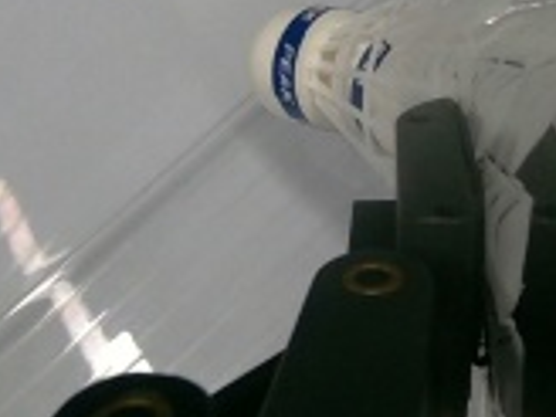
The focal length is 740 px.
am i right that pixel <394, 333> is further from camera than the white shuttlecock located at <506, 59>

Nope

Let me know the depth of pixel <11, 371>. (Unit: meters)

0.191 m

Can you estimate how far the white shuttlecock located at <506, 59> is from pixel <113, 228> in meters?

0.110 m

